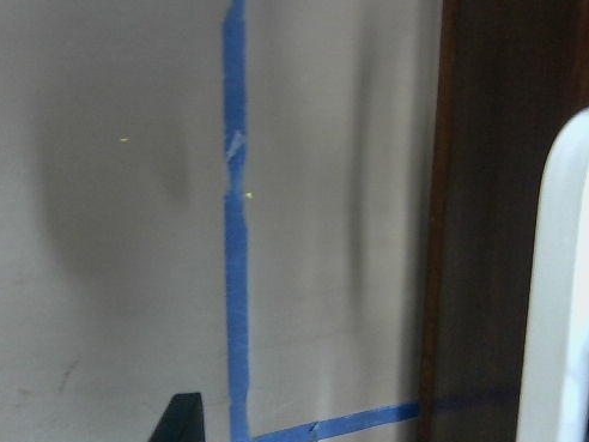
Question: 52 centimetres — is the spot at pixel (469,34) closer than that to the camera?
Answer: yes

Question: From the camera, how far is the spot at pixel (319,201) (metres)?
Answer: 0.265 metres

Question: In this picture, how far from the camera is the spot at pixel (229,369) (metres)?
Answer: 0.271 metres

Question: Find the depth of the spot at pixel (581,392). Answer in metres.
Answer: 0.126 metres

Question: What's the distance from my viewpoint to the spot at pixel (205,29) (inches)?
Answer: 9.1 inches

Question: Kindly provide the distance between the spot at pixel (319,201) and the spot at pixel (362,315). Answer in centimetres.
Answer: 6.7 centimetres

